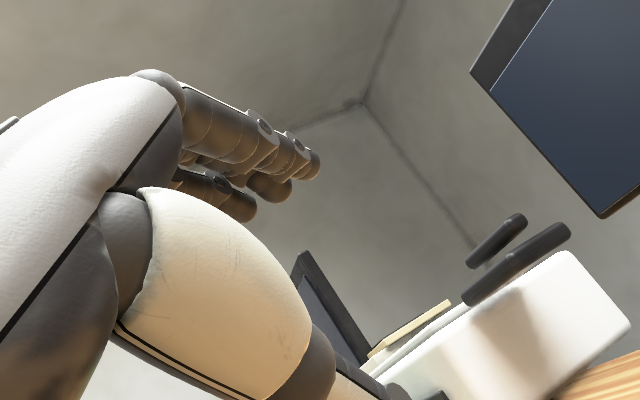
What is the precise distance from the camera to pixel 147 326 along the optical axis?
7.5 cm

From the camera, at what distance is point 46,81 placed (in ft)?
8.751

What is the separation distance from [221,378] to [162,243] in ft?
0.079

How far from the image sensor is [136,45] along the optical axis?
280.0 centimetres

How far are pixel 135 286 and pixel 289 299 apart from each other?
25mm

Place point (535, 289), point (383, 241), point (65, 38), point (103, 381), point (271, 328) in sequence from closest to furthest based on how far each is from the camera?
point (271, 328) < point (535, 289) < point (65, 38) < point (103, 381) < point (383, 241)

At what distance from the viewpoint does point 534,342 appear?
3.727 ft

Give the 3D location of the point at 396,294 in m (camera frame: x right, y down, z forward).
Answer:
(0.550, 0.680, 3.893)

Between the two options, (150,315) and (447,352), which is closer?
(150,315)

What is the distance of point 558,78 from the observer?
0.834 m

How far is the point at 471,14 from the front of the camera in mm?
3355

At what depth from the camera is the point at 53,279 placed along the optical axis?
0.201ft

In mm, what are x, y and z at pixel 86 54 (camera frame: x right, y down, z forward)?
(-1151, -717, 2669)

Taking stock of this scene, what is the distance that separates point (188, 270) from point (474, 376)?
1.103m

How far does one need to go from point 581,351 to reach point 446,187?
3.138 meters

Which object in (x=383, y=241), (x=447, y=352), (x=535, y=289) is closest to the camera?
(x=447, y=352)

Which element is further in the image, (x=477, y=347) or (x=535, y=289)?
(x=535, y=289)

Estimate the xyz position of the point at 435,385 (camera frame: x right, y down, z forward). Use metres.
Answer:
(0.252, 0.405, 1.181)

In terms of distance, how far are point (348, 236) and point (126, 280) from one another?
157.34 inches

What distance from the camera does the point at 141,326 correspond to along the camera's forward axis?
7.5cm

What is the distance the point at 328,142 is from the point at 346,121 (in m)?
0.292

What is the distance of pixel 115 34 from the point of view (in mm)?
2668
